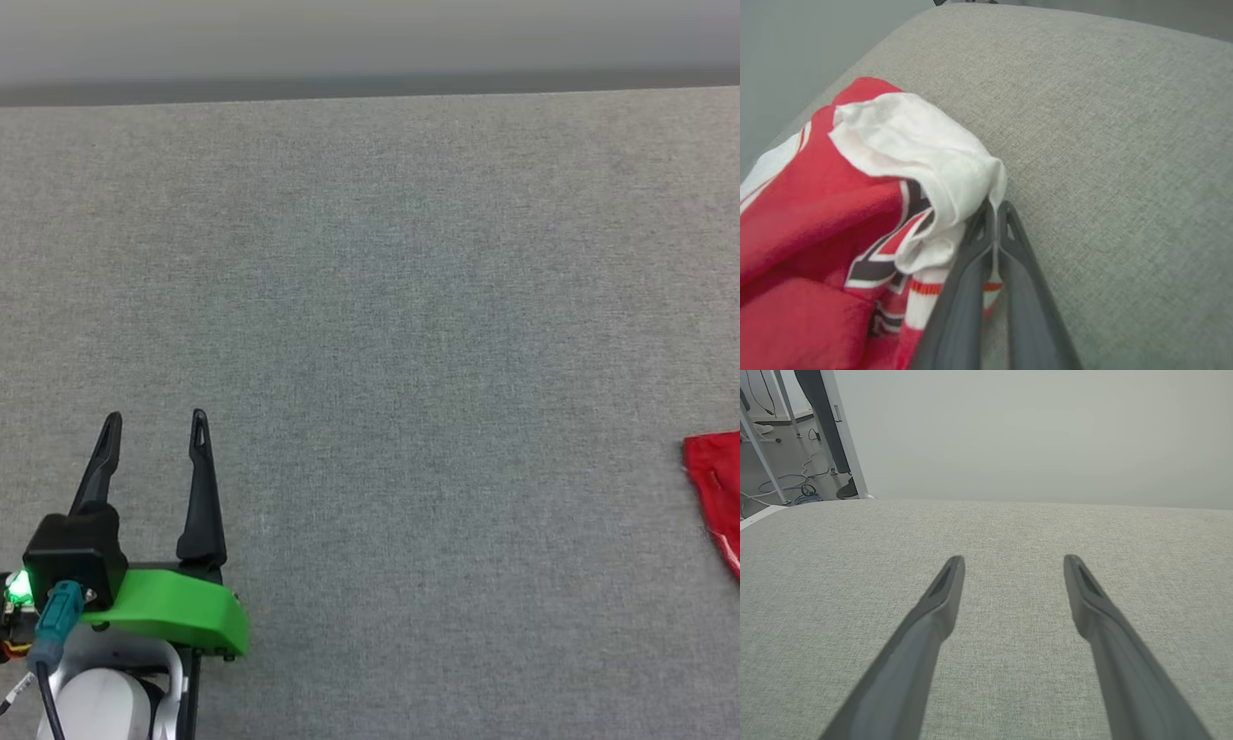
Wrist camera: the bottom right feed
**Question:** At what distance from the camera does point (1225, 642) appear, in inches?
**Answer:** Point (1225, 642) sits about 7.1 in away.

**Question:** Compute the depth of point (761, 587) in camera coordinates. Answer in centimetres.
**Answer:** Close to 24.7 cm.

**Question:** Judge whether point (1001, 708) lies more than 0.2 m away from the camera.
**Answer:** No

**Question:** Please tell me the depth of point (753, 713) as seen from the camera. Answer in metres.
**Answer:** Close to 0.160 m.

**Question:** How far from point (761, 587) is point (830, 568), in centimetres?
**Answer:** About 6.2 cm apart.

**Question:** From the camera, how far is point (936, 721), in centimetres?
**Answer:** Around 15.4 cm.

